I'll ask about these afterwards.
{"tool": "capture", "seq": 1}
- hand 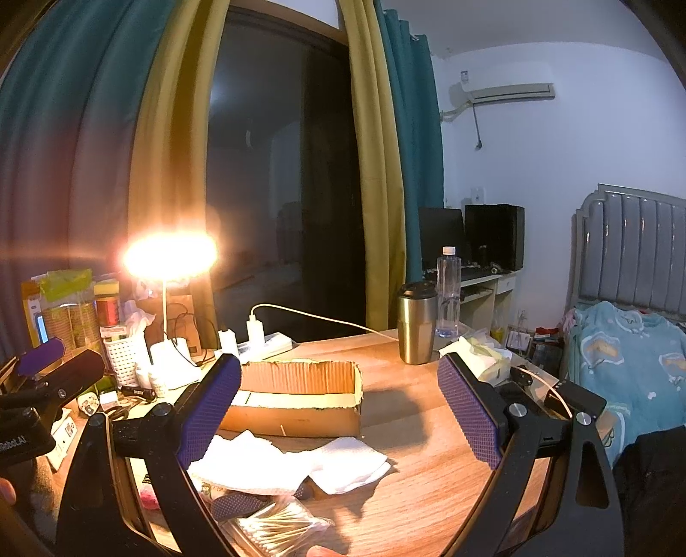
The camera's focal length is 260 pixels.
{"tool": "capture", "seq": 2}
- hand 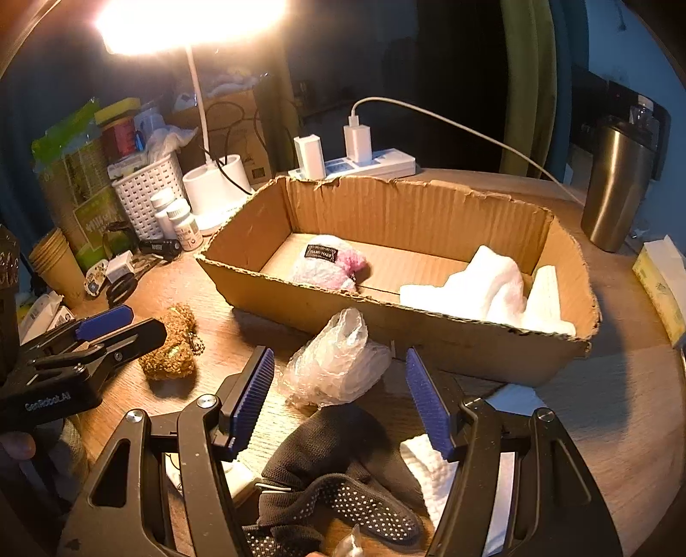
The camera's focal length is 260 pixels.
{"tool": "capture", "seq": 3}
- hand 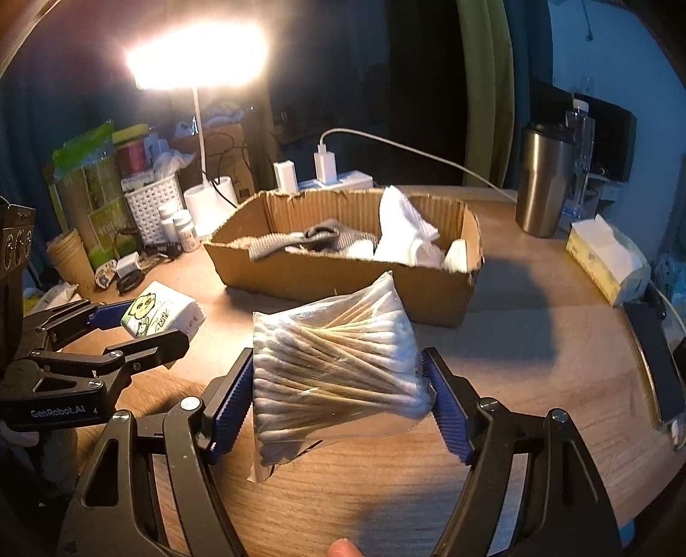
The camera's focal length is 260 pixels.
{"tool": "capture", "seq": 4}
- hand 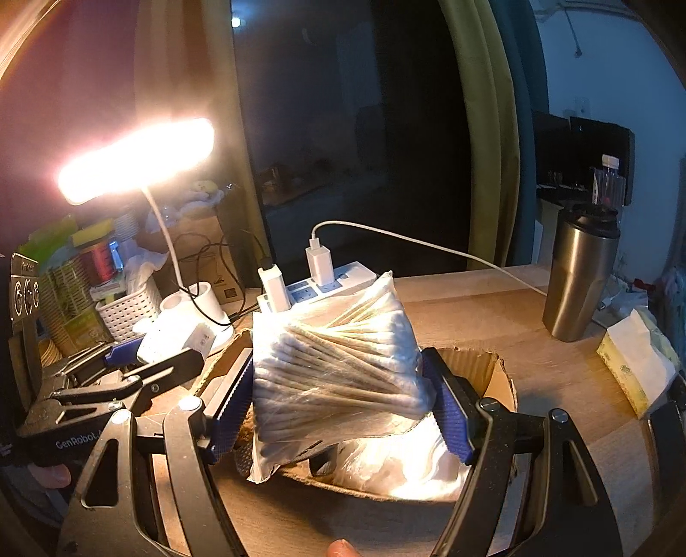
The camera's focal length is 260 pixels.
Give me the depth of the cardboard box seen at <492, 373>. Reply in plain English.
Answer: The distance from the camera to the cardboard box seen at <492, 373> is 19.8 cm.
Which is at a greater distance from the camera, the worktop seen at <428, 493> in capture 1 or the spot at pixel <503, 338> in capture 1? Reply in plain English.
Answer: For the worktop seen at <428, 493> in capture 1 versus the spot at pixel <503, 338> in capture 1, the deeper object is the spot at pixel <503, 338> in capture 1.
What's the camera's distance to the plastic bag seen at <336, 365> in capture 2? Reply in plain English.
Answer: The camera is separated from the plastic bag seen at <336, 365> in capture 2 by 11.2 cm.
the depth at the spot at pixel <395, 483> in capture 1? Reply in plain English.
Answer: The camera sees the spot at pixel <395, 483> in capture 1 at a depth of 24.5 cm.
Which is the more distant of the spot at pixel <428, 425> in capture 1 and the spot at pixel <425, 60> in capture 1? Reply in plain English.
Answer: Of the spot at pixel <428, 425> in capture 1 and the spot at pixel <425, 60> in capture 1, the camera is farther from the spot at pixel <425, 60> in capture 1.
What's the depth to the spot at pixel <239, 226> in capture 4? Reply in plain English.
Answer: The spot at pixel <239, 226> in capture 4 is at a depth of 47.6 cm.
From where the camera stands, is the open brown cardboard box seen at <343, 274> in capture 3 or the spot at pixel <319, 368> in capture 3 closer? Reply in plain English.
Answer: The open brown cardboard box seen at <343, 274> in capture 3 and the spot at pixel <319, 368> in capture 3 differ in depth, and the closer of them is the spot at pixel <319, 368> in capture 3.
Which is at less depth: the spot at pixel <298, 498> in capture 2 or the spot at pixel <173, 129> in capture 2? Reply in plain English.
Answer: Of the spot at pixel <298, 498> in capture 2 and the spot at pixel <173, 129> in capture 2, the one in front from the camera's view is the spot at pixel <298, 498> in capture 2.
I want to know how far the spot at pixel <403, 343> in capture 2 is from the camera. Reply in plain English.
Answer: The camera is separated from the spot at pixel <403, 343> in capture 2 by 14.4 cm.
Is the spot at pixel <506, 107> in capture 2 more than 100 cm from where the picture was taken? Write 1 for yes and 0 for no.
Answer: 0
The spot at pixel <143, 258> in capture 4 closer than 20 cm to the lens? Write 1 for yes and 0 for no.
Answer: 0
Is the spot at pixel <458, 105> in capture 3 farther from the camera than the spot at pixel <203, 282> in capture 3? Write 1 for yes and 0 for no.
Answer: 1
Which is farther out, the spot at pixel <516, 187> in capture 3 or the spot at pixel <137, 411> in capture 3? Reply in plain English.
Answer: Comparing how far the spot at pixel <516, 187> in capture 3 and the spot at pixel <137, 411> in capture 3 are from the camera, the farther is the spot at pixel <516, 187> in capture 3.
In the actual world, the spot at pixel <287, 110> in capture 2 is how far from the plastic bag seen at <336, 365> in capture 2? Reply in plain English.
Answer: The direct distance between the spot at pixel <287, 110> in capture 2 and the plastic bag seen at <336, 365> in capture 2 works out to 48.5 cm.
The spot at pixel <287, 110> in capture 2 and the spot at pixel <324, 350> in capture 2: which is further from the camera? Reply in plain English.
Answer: Of the spot at pixel <287, 110> in capture 2 and the spot at pixel <324, 350> in capture 2, the one farther from the camera is the spot at pixel <287, 110> in capture 2.
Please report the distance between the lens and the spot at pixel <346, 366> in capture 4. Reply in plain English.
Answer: The depth of the spot at pixel <346, 366> in capture 4 is 9.7 cm.
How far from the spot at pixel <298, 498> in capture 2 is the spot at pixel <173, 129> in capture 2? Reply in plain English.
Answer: A straight line from the spot at pixel <173, 129> in capture 2 to the spot at pixel <298, 498> in capture 2 would be 42.9 cm long.
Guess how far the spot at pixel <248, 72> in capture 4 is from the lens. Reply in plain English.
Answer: Relative to the camera, the spot at pixel <248, 72> in capture 4 sits at a depth of 50.0 cm.
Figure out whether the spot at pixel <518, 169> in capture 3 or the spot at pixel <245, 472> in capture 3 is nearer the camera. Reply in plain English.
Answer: Of the spot at pixel <518, 169> in capture 3 and the spot at pixel <245, 472> in capture 3, the one nearer the lens is the spot at pixel <245, 472> in capture 3.
